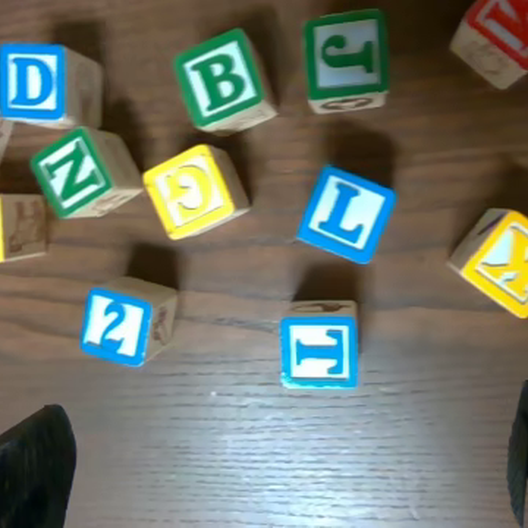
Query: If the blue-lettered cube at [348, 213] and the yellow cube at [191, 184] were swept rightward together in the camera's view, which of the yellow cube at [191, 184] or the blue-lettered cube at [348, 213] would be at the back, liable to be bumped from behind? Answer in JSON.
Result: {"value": "the yellow cube"}
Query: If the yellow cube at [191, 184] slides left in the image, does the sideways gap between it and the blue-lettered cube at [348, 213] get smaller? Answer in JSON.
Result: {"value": "no"}
